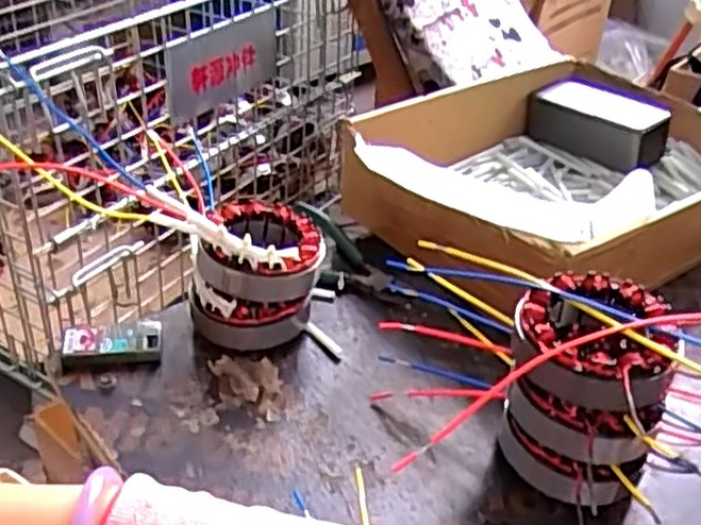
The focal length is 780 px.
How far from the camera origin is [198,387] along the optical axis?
52.3 centimetres

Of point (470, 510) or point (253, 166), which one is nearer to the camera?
point (470, 510)

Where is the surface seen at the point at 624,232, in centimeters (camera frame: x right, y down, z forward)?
(19.3, -2.1, 56.1)

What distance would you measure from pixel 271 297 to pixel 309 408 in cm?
7.8

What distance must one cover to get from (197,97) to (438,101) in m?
0.526

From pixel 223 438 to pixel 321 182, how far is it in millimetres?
1086

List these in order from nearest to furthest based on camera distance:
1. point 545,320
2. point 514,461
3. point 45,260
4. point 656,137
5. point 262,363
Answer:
point 545,320, point 514,461, point 262,363, point 656,137, point 45,260

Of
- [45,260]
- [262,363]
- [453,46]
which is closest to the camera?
[262,363]

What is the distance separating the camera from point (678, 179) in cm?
74.8

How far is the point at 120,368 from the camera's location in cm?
53.3

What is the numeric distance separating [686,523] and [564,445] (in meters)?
0.099

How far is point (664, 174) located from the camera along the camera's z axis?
0.751 meters

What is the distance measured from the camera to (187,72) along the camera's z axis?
1.095 m

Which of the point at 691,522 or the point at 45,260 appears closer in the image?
the point at 691,522

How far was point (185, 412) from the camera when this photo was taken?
0.506m

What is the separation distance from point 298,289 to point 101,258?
0.622 metres

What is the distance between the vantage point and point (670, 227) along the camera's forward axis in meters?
0.593

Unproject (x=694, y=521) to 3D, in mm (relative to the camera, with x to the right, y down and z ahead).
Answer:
(203, 153, 473)

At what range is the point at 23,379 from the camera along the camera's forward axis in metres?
1.151

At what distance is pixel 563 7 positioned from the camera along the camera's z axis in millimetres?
1648

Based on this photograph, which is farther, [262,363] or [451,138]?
[451,138]

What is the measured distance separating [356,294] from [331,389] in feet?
0.327

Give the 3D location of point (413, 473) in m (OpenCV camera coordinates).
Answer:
(0.038, 0.128, 0.478)
